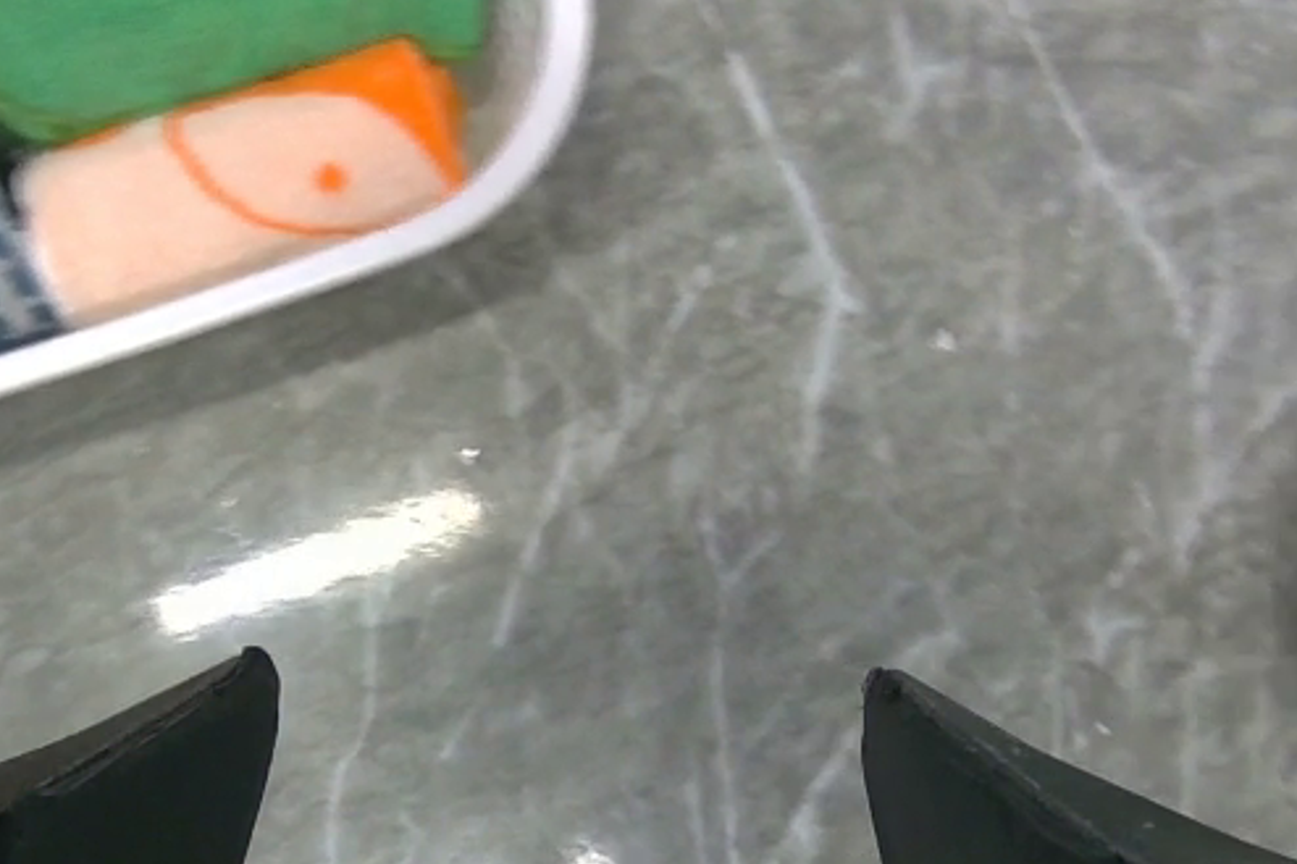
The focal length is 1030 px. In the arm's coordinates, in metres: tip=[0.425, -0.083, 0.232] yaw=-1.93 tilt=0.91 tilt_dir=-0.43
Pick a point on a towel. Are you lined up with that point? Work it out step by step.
Towel: at (74, 32)
Where the gripper would land if it went straight down: (530, 632)
Gap right in the image ≈ -0.131 m
Gap up in the image ≈ 0.168 m
Image right, in the arm's axes = (cos(yaw), sin(yaw)) = (cos(-1.93), sin(-1.93)) = (-0.352, -0.936)
Image up, in the arm's axes = (-sin(yaw), cos(yaw)) = (0.936, -0.352)
Move = gap right × image right + gap up × image up = -0.131 × (-0.352, -0.936) + 0.168 × (0.936, -0.352) = (0.203, 0.063) m
Goal = tip + move = (0.425, -0.083) + (0.203, 0.063) = (0.628, -0.020) m
Length of the move = √(0.203² + 0.063²) = 0.213 m
Lined up (within 0.02 m)? 0.213 ≥ 0.02, so no
